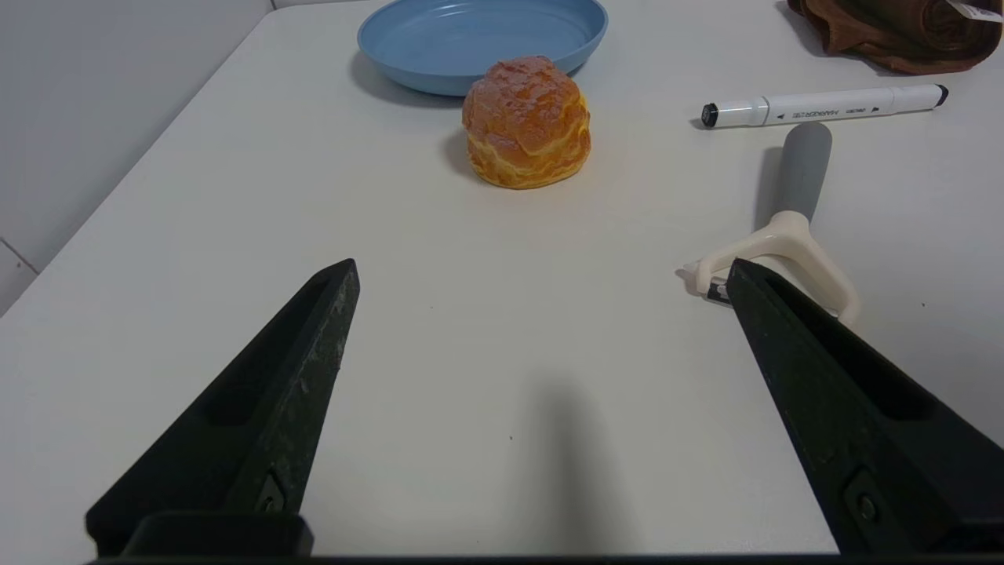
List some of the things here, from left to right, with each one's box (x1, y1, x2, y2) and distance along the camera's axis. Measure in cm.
1. blue plate: [358, 0, 608, 96]; 43.3 cm
2. white and gray peeler: [685, 122, 860, 326]; 26.9 cm
3. white marker pen: [701, 84, 948, 129]; 31.1 cm
4. brown cloth: [788, 0, 1002, 75]; 35.9 cm

